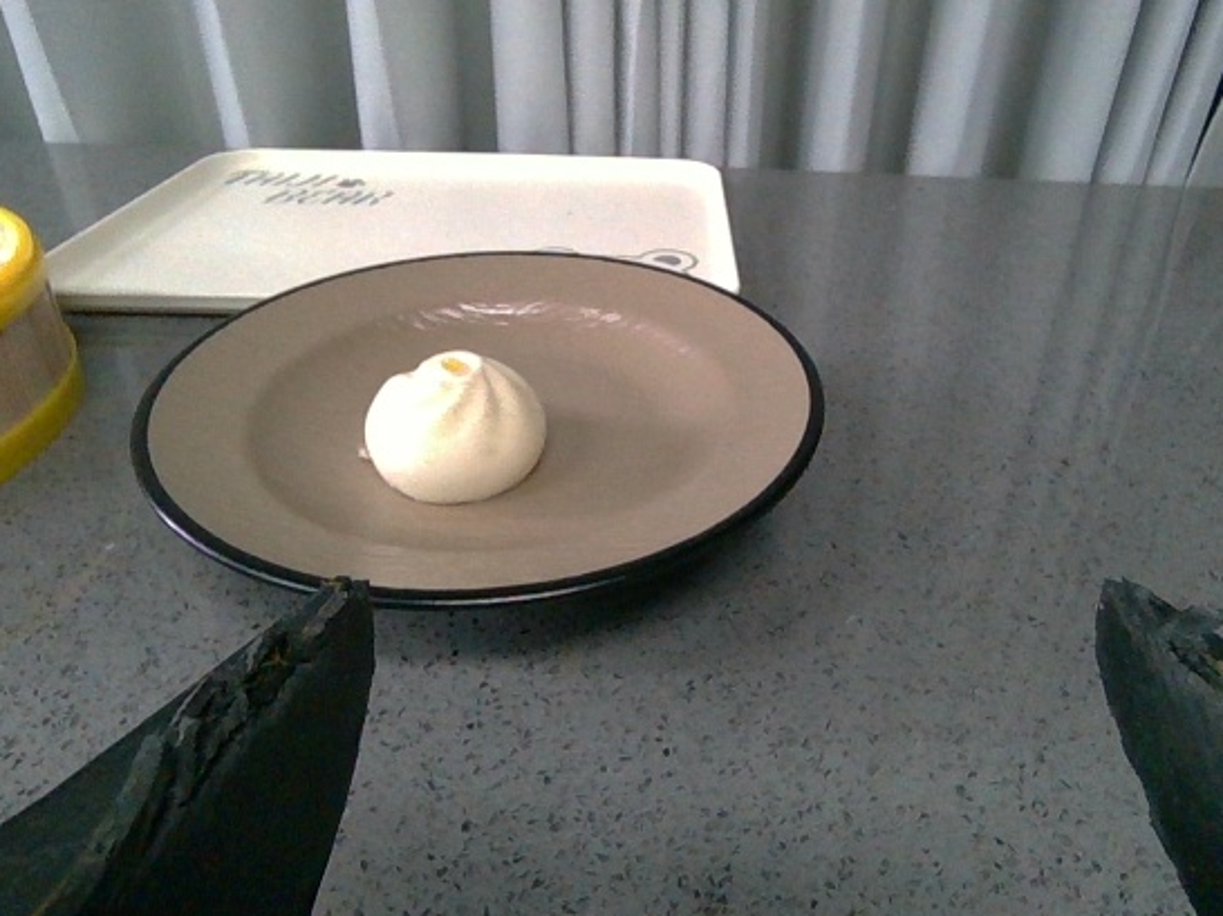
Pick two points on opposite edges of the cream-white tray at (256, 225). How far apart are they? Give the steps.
True size ≈ 40.1 cm
Edges: (73, 238), (724, 210)
Size in pixels = √((724 - 73)² + (238 - 210)²) = 652 px
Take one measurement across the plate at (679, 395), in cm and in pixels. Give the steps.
True size ≈ 21.4 cm
Edges: (133, 451), (823, 405)
Size in pixels = √((823 - 133)² + (451 - 405)²) = 692 px
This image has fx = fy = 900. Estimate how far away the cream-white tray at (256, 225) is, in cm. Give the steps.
Depth = focal length · true size / size in pixels = 900 · 40.1 / 652 = 55.4 cm
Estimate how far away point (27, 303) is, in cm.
34.4
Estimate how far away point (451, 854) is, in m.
0.208
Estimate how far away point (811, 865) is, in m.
0.208
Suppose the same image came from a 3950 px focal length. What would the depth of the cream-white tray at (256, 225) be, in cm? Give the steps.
Depth = focal length · true size / size in pixels = 3950 · 40.1 / 652 = 242.9 cm
